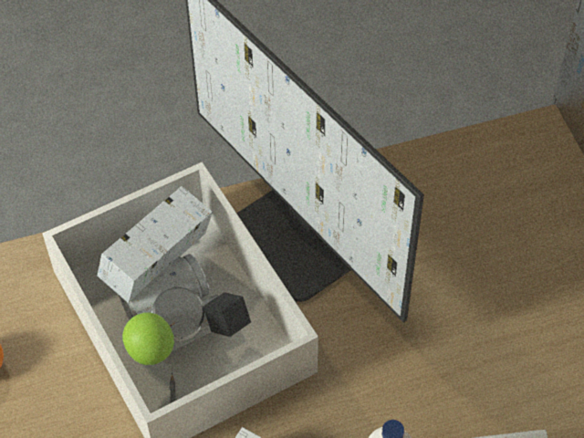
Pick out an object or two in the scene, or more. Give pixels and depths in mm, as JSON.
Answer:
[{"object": "monitor", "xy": [304, 169], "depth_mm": 2013}, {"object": "box", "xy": [154, 244], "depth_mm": 2039}]

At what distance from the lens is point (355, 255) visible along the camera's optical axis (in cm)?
203.4

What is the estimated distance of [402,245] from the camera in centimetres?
186.4

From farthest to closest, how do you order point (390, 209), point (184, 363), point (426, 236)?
point (426, 236), point (184, 363), point (390, 209)

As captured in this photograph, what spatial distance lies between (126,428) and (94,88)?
1.710 meters

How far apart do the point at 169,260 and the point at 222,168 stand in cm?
131.9

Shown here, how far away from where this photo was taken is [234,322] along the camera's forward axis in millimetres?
2024

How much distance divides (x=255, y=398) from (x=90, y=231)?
40.7 centimetres

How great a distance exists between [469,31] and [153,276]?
1877 millimetres

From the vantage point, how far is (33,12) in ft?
12.210

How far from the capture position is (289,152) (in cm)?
202.5

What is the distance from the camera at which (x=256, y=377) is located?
197.1 cm

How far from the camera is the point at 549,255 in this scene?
2.203 m

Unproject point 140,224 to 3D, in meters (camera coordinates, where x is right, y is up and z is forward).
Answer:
(-0.248, -0.010, 2.052)

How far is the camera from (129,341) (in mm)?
1951

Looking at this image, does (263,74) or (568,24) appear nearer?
(263,74)

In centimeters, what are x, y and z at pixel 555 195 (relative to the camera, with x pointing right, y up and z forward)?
(47.9, 4.2, 227.6)

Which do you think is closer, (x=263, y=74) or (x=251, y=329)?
(x=263, y=74)
